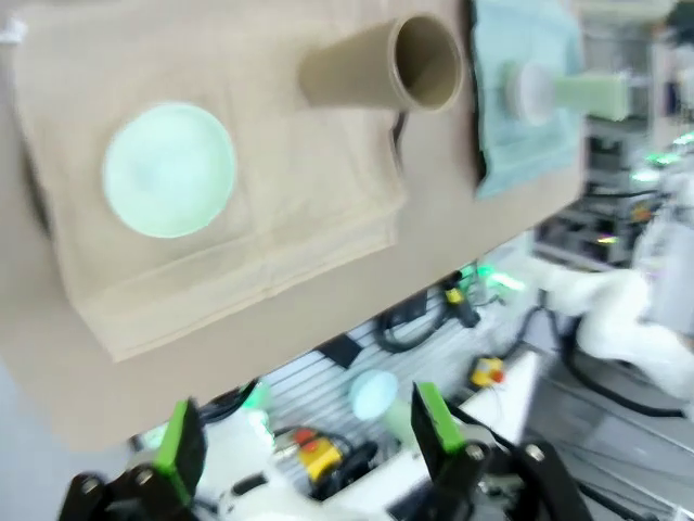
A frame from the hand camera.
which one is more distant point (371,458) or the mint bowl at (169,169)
point (371,458)
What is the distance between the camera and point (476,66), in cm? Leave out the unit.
52.4
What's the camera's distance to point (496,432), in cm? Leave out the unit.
120.1
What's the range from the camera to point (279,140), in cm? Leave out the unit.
40.7
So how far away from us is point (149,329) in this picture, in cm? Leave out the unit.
39.1
